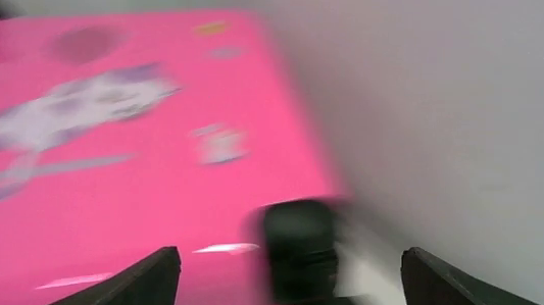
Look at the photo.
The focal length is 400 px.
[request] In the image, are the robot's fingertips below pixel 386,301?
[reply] No.
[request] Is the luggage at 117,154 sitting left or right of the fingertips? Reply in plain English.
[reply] Going by the photo, left.
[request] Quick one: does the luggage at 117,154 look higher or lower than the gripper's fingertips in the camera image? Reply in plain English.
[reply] The luggage at 117,154 is higher in the camera image.
